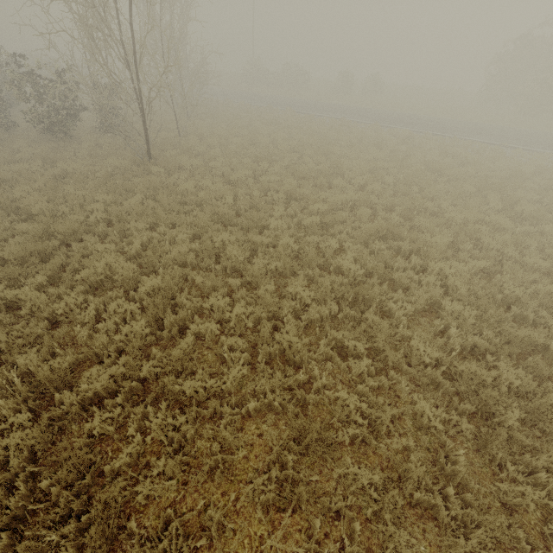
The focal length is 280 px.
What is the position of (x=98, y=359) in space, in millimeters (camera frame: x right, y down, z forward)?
(-3306, 1536, 5148)

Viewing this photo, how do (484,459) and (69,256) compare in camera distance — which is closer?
(484,459)

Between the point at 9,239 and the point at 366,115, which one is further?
the point at 366,115

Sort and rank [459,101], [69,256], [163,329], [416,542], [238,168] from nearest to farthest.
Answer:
[416,542] → [163,329] → [69,256] → [238,168] → [459,101]

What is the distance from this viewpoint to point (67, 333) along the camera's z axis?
5727 mm

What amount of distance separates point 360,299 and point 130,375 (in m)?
4.68

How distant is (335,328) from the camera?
6.02 meters

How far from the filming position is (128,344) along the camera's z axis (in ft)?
17.4

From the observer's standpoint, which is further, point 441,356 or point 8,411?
point 441,356

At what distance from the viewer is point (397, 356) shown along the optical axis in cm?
522

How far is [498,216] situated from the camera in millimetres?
8945

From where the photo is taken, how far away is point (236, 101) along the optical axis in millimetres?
29406

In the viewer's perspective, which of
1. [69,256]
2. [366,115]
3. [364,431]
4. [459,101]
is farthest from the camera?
[459,101]

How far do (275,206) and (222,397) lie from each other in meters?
7.15

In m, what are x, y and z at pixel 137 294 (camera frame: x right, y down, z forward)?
(-3.12, 0.40, 6.21)

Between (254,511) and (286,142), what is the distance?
53.6 ft

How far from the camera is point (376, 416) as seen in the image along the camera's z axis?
4324 millimetres

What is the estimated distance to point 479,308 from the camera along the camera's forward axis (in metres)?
6.02

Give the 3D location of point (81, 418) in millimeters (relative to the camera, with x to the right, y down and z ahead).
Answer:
(-3119, 2275, 4426)

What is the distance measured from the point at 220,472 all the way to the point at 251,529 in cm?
74

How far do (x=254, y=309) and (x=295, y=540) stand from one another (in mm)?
3652

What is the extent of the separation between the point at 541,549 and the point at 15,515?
21.1ft

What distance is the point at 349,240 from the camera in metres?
8.39
